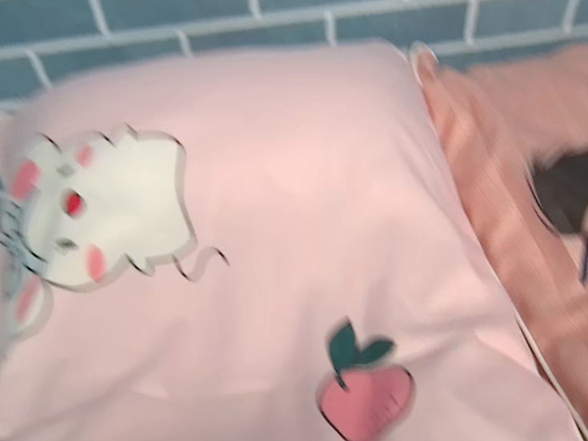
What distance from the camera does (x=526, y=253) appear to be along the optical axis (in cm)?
33.5

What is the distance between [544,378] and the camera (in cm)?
26.2

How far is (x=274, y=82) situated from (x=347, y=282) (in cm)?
16.7

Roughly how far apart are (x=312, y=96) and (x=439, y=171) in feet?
0.337

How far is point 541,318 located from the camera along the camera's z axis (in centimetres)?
30.2

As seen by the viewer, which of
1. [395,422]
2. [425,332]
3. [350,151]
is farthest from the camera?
[350,151]

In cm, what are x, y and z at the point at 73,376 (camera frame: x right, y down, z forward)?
(-11.0, 7.5, 27.0)

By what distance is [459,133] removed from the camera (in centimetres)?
42.3

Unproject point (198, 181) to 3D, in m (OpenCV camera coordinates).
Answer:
(-0.056, -0.019, 0.336)

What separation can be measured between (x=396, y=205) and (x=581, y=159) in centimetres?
16.0

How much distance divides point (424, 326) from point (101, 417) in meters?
0.172

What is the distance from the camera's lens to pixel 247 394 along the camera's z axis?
0.260m

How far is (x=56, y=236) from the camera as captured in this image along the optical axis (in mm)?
318

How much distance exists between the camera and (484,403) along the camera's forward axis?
254 mm

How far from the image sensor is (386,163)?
0.364 m

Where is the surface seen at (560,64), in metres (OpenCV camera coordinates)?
(0.229, -0.121, 0.469)

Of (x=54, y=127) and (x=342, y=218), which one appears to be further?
(x=54, y=127)

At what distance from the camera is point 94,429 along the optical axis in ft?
0.824

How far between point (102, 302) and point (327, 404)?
13.2 centimetres

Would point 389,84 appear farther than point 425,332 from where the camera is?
Yes

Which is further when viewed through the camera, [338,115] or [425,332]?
[338,115]

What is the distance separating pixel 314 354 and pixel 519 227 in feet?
0.564

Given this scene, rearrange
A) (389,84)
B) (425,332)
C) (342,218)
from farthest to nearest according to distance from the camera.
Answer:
(389,84), (342,218), (425,332)
